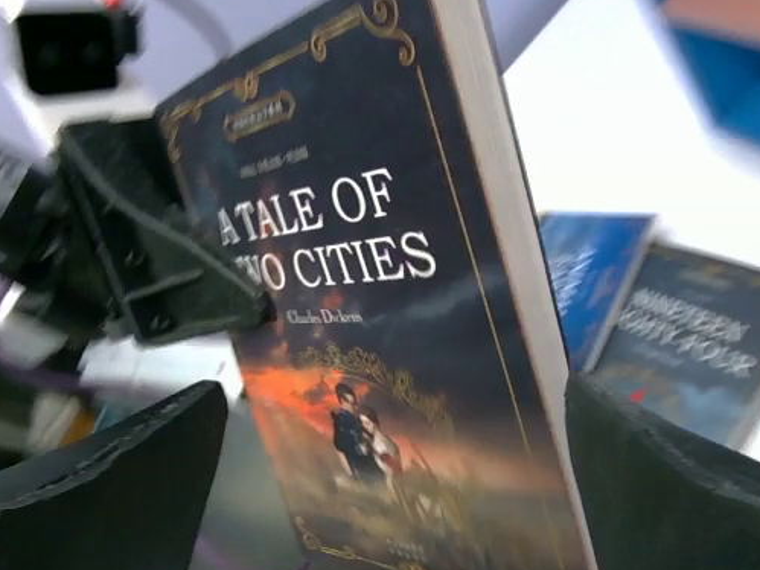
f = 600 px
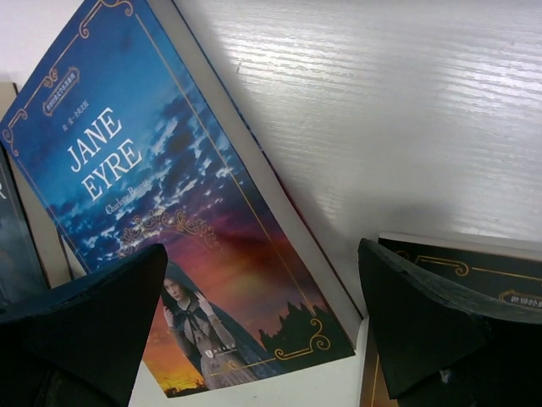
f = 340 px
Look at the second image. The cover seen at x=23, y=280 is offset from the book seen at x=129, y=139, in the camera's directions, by 4.6 inches left, 3.5 inches down and 3.3 inches forward.
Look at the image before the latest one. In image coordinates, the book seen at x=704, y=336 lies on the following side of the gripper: right.
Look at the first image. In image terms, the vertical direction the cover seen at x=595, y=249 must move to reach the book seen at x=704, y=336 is down.
